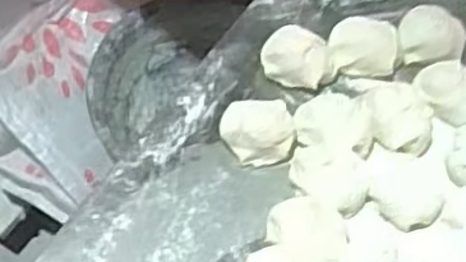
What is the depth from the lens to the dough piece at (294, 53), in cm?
59.5
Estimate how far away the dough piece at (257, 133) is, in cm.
55.3
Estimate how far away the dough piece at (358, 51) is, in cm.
59.4
